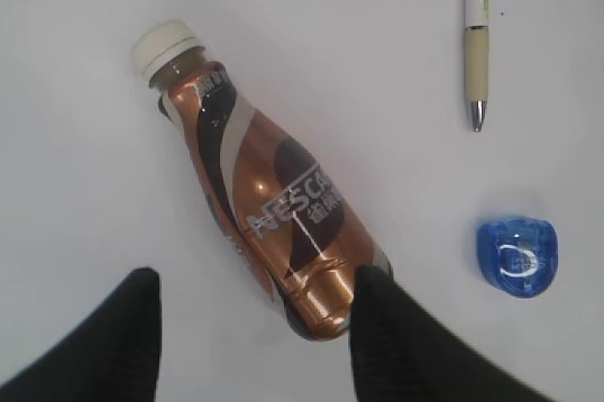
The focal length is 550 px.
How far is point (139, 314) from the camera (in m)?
0.099
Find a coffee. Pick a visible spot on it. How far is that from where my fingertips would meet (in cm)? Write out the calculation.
Where the fingertips would meet: at (255, 306), depth ≈ 12.0 cm
Coffee: at (261, 201), depth ≈ 24.3 cm
Forward = object depth − fingertip depth = 24.3 − 12.0 = 12.3 cm
Right of the fingertips ≈ 0.5 cm
Down from the fingertips ≈ -1.4 cm
Distance = √(forward² + right² + down²) = √(12.3² + 0.5² + (-1.4)²) = 12.4 cm
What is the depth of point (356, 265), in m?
0.246
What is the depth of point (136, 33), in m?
0.293
